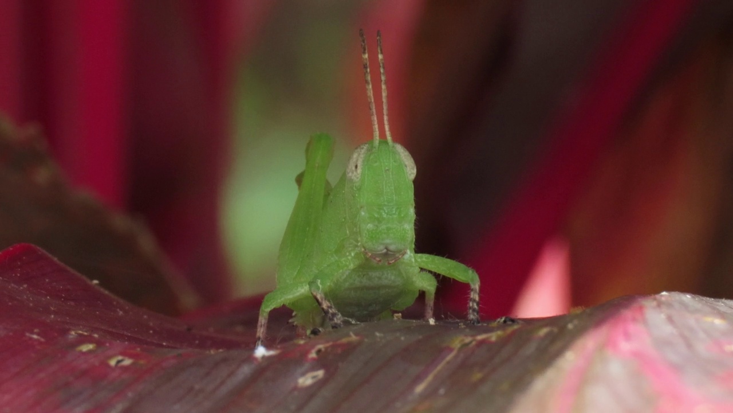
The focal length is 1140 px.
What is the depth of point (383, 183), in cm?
5.6
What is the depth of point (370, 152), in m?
0.057
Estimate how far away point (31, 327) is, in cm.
4.5
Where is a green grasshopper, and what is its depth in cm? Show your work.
Location: (358, 235)
Endpoints: (340, 326), (379, 34)
Size in pixels = sqrt((379 - 340)^2 + (326 - 34)^2) = 295 px
Physical size: about 1.5 cm
Distance = focal length * physical size / size in pixels = 1140 * 1.5 / 295 = 5.8 cm
